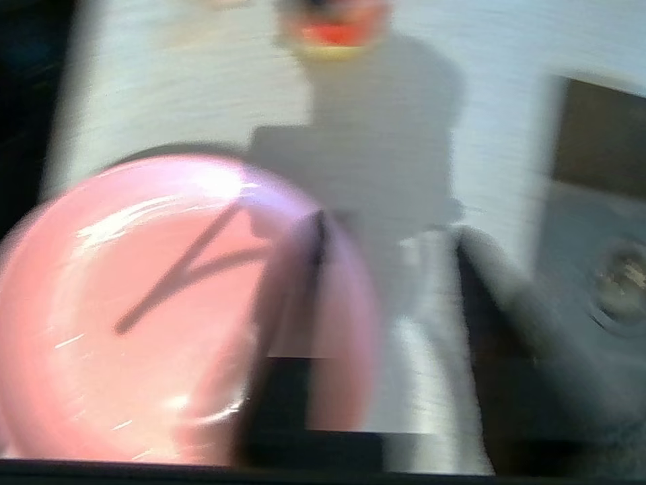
The spot at pixel [257, 250] is how far from the camera? (in centimetres) Round it. Digits only.
24
depth of the spot at pixel [120, 111]
(in centimetres) Round it. Digits only.
25
How far apart, point to point, are the spot at pixel [531, 35] and the spot at pixel [257, 250]? (in centimetres) Round it. Digits only.
23
Give me the depth of the spot at pixel [578, 124]. (in centimetres) Round it. Digits only.
28
How much larger is the depth of the spot at pixel [531, 35] than that of the spot at pixel [136, 317]? (in centimetres) Round it. Digits only.
4
Estimate the distance from the camera to the spot at pixel [277, 153]. (in centimetres) Round it. Digits only.
25
Estimate how far from the lens the spot at pixel [162, 91] is. (in centimetres) Round it. Digits only.
25
